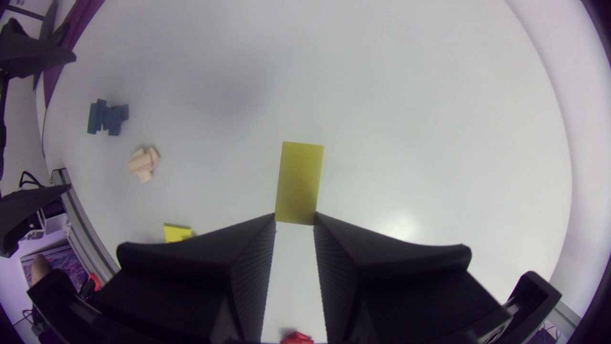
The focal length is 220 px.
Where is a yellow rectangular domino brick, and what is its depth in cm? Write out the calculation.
Position in the image: (302, 155)
Opposite edges: (293, 222), (303, 143)
Span in the image = sqrt((303 - 293)**2 + (222 - 143)**2) = 80 px
Actual span ~ 4.7 cm
Distance from the camera = focal length * actual span / span in the image = 220 * 4.7 / 80 = 12.9 cm
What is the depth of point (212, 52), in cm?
21.7
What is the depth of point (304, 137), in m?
0.220
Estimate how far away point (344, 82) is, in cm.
21.2
